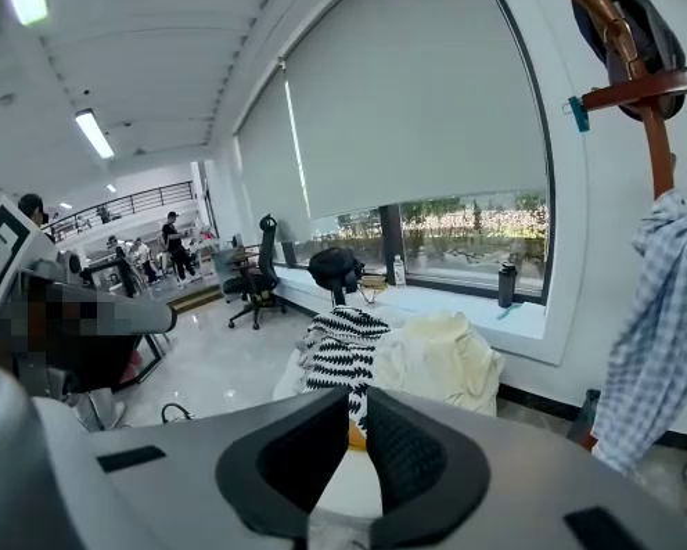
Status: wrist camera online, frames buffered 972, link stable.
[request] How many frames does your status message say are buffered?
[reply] The status message says 972 frames are buffered.
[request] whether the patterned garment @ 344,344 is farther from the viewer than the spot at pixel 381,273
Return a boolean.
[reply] false
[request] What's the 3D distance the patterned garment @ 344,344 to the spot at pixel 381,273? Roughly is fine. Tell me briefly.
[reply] Estimated: 83 cm.
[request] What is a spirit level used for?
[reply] A spirit level is used to check whether a surface is perfectly horizontal or vertical.
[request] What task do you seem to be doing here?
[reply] I seem to be handling clothes, perhaps picking them up from the pile or hanging them on the rack.
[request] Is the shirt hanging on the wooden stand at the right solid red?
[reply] No, it's blue and white checked.
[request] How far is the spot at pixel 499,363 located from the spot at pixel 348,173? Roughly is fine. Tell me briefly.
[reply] 136 cm or so.
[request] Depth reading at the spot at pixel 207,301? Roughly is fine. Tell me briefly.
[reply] About 322 cm from the camera.
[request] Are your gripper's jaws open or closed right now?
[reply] Partly open.
